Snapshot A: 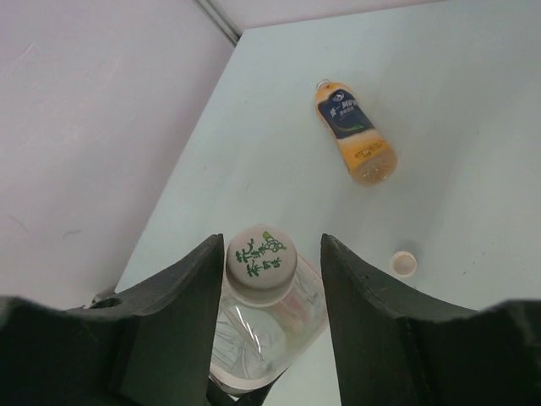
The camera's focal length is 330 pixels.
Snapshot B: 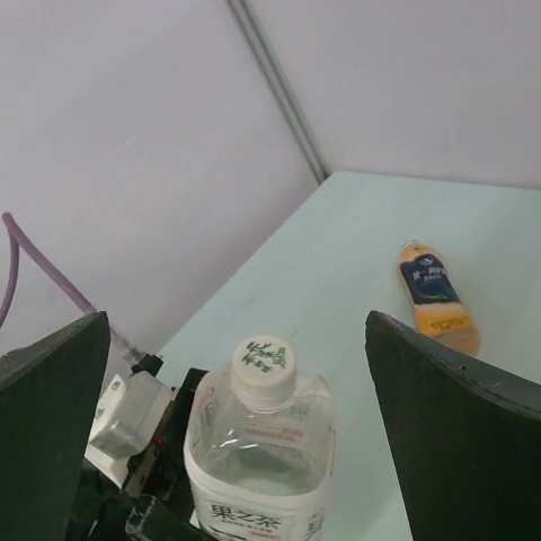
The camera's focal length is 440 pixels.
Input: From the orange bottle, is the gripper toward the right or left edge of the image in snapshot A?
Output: left
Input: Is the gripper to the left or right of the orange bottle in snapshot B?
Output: left
